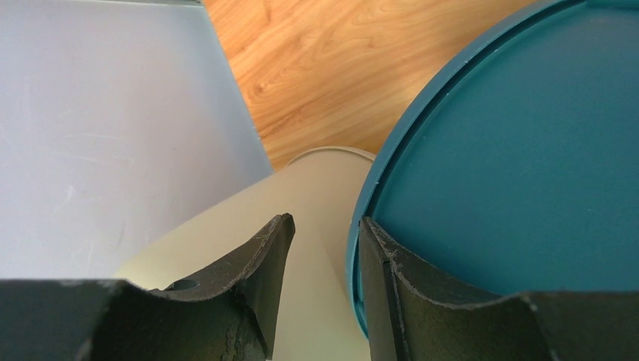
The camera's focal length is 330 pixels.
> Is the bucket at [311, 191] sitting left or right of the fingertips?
left
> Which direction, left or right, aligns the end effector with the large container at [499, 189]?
right
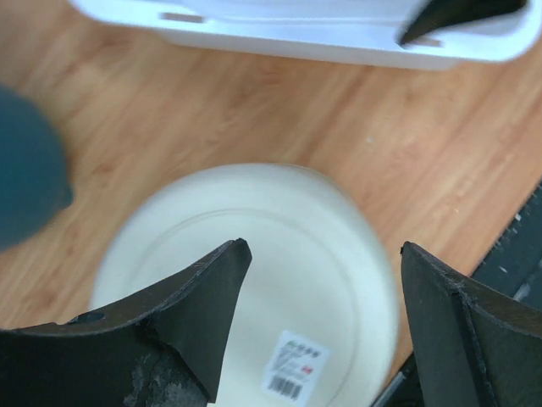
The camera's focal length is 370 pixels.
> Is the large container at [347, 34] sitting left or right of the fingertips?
right
